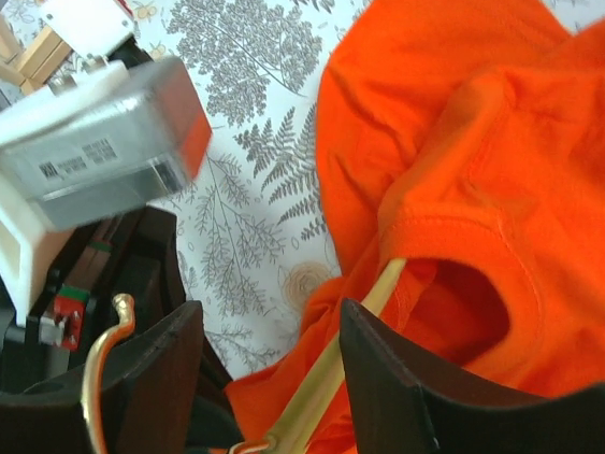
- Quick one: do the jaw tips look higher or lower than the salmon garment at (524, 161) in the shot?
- lower
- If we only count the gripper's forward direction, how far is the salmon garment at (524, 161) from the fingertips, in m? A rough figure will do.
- 0.11 m
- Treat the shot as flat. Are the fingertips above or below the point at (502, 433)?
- above
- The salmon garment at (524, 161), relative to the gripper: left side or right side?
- right
